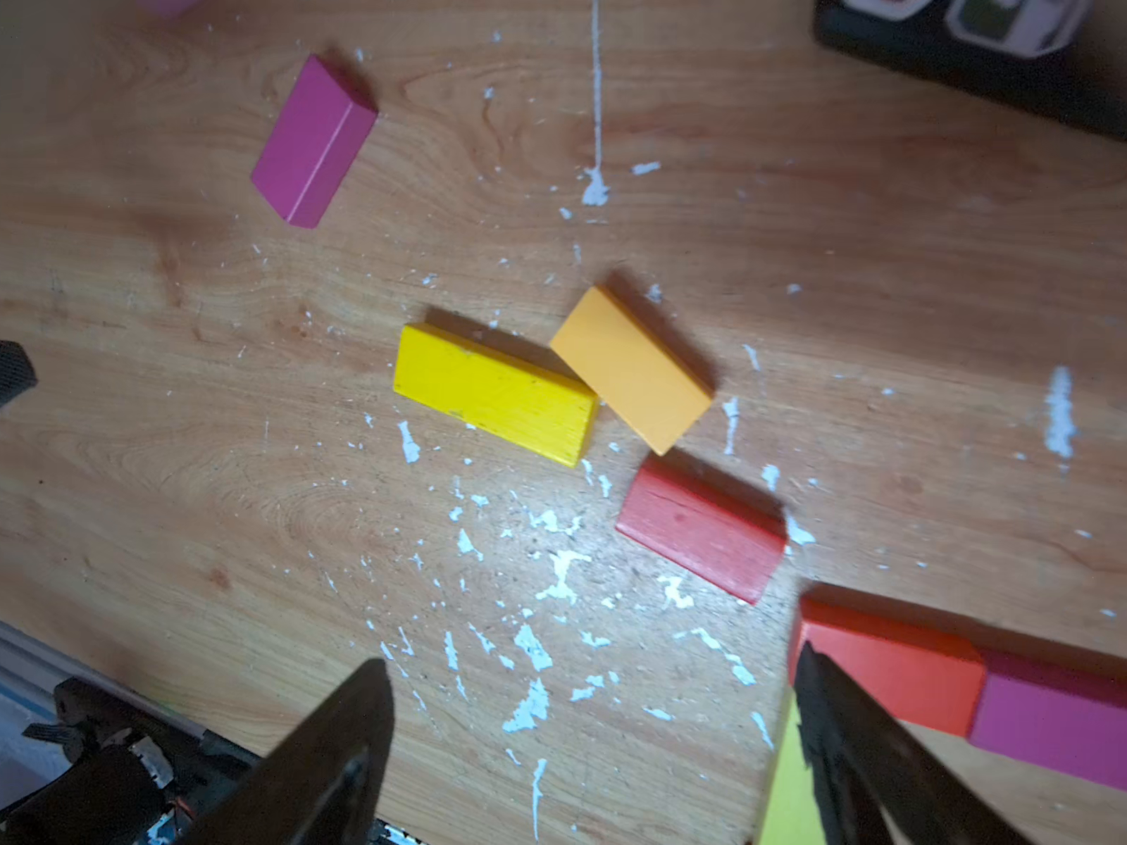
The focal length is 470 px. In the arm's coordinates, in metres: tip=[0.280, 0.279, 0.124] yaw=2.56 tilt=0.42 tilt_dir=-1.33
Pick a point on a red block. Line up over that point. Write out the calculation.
Red block: pixel (687, 520)
Where the gripper would land: (676, 508)
Gap right in the picture ≈ 0.005 m
Gap up in the picture ≈ -0.004 m
Picture right, in the arm's axes = (cos(yaw), sin(yaw)) = (cos(2.56), sin(2.56)) = (-0.836, 0.549)
Picture up, in the arm's axes = (-sin(yaw), cos(yaw)) = (-0.549, -0.836)
Move = gap right · picture right + gap up · picture up = 0.005 · (-0.836, 0.549) + (-0.004) · (-0.549, -0.836) = (-0.002, 0.006) m
New position = tip + move = (0.280, 0.279) + (-0.002, 0.006) = (0.278, 0.285) m
Distance to move = √((-0.002)² + 0.006²) = 0.006 m
Lined up already (within 0.02 m)? 0.006 < 0.02, so yes
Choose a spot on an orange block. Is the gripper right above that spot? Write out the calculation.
Orange block: pixel (916, 667)
Where the gripper would land: (676, 508)
Gap right in the picture ≈ 0.087 m
Gap up in the picture ≈ -0.045 m
Picture right, in the arm's axes = (cos(yaw), sin(yaw)) = (cos(2.56), sin(2.56)) = (-0.836, 0.549)
Picture up, in the arm's axes = (-sin(yaw), cos(yaw)) = (-0.549, -0.836)
Move = gap right · picture right + gap up · picture up = 0.087 · (-0.836, 0.549) + (-0.045) · (-0.549, -0.836) = (-0.048, 0.085) m
New position = tip + move = (0.280, 0.279) + (-0.048, 0.085) = (0.232, 0.364) m
Distance to move = √((-0.048)² + 0.085²) = 0.098 m
Lined up (within 0.02 m)? 0.098 ≥ 0.02, so no
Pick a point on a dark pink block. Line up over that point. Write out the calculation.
Dark pink block: pixel (1118, 734)
Where the gripper would land: (676, 508)
Gap right in the picture ≈ 0.144 m
Gap up in the picture ≈ -0.054 m
Picture right, in the arm's axes = (cos(yaw), sin(yaw)) = (cos(2.56), sin(2.56)) = (-0.836, 0.549)
Picture up, in the arm's axes = (-sin(yaw), cos(yaw)) = (-0.549, -0.836)
Move = gap right · picture right + gap up · picture up = 0.144 · (-0.836, 0.549) + (-0.054) · (-0.549, -0.836) = (-0.091, 0.124) m
New position = tip + move = (0.280, 0.279) + (-0.091, 0.124) = (0.189, 0.403) m
Distance to move = √((-0.091)² + 0.124²) = 0.154 m
Lined up already (within 0.02 m)? 0.154 ≥ 0.02, so no
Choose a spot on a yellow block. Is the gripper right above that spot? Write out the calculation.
Yellow block: pixel (480, 385)
Where the gripper would land: (676, 508)
Gap right in the picture ≈ -0.084 m
Gap up in the picture ≈ 0.042 m
Picture right, in the arm's axes = (cos(yaw), sin(yaw)) = (cos(2.56), sin(2.56)) = (-0.836, 0.549)
Picture up, in the arm's axes = (-sin(yaw), cos(yaw)) = (-0.549, -0.836)
Move = gap right · picture right + gap up · picture up = -0.084 · (-0.836, 0.549) + 0.042 · (-0.549, -0.836) = (0.047, -0.081) m
New position = tip + move = (0.280, 0.279) + (0.047, -0.081) = (0.327, 0.198) m
Distance to move = √(0.047² + (-0.081)²) = 0.094 m
Lined up (within 0.02 m)? 0.094 ≥ 0.02, so no
